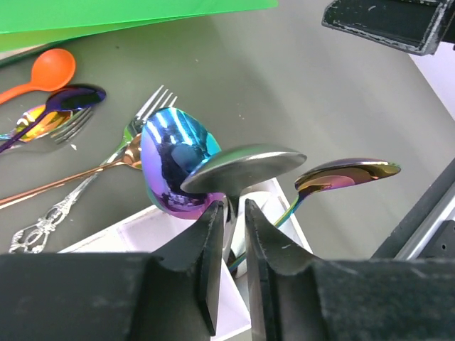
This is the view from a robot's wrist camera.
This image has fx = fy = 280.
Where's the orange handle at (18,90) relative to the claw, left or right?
It's left for the orange handle at (18,90).
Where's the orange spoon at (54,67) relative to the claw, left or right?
It's left for the orange spoon at (54,67).
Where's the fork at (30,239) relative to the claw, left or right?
It's left for the fork at (30,239).
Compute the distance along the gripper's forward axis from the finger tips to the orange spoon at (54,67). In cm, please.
Approximately 16.1 cm.
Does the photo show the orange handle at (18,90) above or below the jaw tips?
The orange handle at (18,90) appears above the jaw tips in the photo.
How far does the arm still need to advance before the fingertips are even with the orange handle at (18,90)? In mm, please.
137 mm ahead.
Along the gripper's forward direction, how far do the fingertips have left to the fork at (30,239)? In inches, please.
About 0.9 in, forward only.
